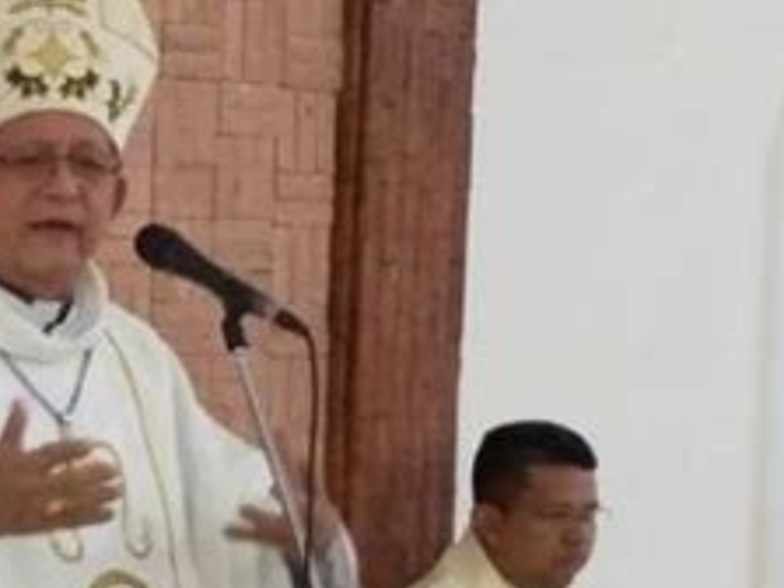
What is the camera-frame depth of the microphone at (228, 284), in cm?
286.3
